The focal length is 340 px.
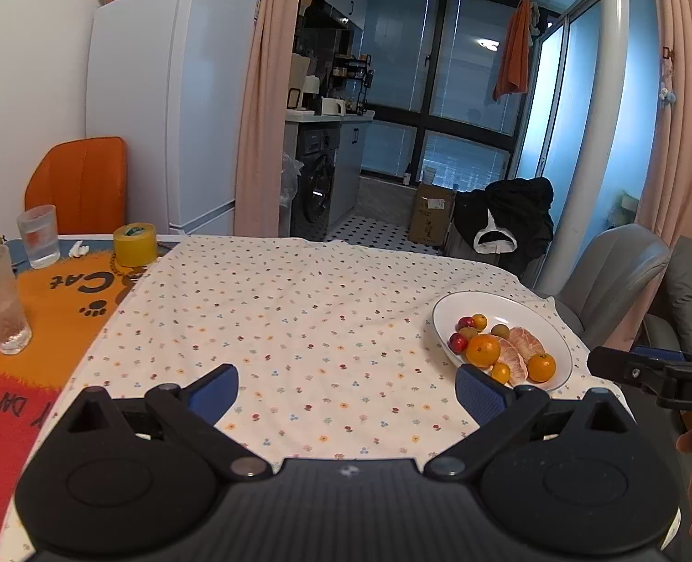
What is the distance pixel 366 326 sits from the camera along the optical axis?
17.33 inches

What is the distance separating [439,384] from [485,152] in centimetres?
268.7

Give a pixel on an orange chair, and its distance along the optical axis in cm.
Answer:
(80, 183), 84.4 cm

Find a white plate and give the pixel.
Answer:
[448,308]

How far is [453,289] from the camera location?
55.5 centimetres

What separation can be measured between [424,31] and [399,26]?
219 millimetres

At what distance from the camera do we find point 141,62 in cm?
75.1

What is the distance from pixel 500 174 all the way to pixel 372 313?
263.0 centimetres

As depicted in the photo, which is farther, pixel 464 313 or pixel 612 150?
pixel 612 150

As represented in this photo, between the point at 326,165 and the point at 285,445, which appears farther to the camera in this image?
the point at 326,165

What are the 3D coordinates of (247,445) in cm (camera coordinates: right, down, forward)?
(-8.7, 14.4, 26.5)

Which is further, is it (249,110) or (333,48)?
(333,48)

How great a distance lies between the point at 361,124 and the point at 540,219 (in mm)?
1759

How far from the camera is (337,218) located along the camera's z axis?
2.606 metres

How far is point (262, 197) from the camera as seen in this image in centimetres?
134.3

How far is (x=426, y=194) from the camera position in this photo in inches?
100.17

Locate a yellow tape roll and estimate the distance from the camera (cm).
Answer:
(134, 244), 47.3 cm

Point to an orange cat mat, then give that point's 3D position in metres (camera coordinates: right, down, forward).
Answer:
(65, 292), at (-0.438, 0.016, 0.394)

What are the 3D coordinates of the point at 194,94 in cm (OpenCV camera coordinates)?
(-45.8, -56.5, 84.1)

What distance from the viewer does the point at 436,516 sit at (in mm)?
45

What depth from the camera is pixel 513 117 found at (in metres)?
2.296
